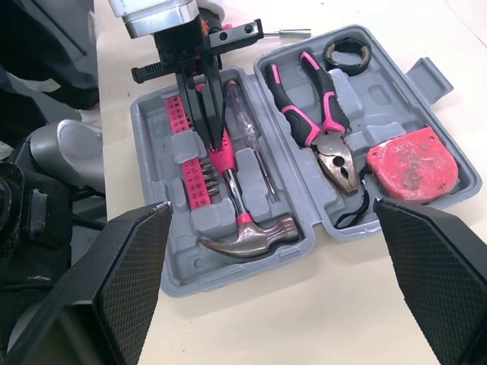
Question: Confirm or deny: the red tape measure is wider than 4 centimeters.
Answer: Yes.

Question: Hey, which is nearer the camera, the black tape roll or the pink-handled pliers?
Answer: pink-handled pliers

